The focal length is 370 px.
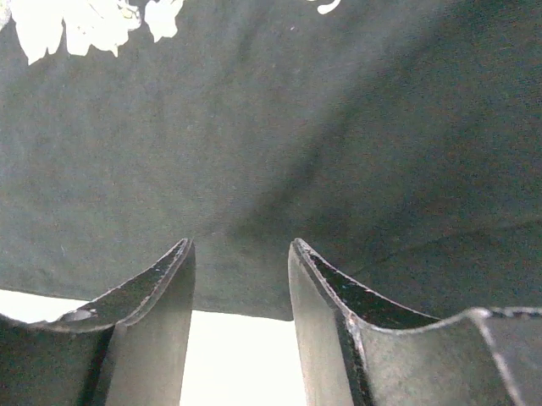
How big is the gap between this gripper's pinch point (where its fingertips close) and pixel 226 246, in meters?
0.030

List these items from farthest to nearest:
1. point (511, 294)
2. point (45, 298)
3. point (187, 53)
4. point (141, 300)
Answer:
point (45, 298)
point (187, 53)
point (511, 294)
point (141, 300)

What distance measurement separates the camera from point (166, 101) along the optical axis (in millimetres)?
178

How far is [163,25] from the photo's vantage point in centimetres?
17.1

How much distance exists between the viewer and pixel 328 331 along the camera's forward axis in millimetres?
72

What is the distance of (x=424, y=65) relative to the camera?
13.1 cm

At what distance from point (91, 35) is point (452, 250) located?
0.202 metres

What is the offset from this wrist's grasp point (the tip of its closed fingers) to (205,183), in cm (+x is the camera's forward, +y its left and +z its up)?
(2.7, 2.0, 2.6)

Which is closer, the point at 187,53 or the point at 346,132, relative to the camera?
the point at 346,132

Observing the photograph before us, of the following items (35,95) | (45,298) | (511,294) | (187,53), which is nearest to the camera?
(511,294)

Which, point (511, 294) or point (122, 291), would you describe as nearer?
point (122, 291)

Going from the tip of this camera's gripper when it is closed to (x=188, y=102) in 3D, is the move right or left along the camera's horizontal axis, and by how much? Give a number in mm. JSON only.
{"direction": "left", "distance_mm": 28}

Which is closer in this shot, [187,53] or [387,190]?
[387,190]

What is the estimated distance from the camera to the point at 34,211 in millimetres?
235

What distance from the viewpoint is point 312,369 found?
8.9 cm

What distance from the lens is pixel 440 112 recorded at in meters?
0.132

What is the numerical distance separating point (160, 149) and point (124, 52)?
0.175 ft

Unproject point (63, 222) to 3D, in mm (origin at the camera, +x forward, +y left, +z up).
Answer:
(225, 133, -12)

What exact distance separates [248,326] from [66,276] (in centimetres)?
13.5

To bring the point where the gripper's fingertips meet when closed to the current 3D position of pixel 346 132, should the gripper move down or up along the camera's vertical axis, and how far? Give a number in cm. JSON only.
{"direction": "up", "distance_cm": 4.5}

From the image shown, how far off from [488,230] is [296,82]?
0.293 feet

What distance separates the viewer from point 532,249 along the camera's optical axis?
127 millimetres

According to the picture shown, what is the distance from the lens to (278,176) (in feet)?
0.525

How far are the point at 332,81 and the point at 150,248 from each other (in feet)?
0.418

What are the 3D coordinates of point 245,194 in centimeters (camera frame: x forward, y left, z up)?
(16.8, 1.2, 0.4)

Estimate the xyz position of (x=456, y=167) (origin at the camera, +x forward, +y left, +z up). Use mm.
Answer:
(132, -65, 12)
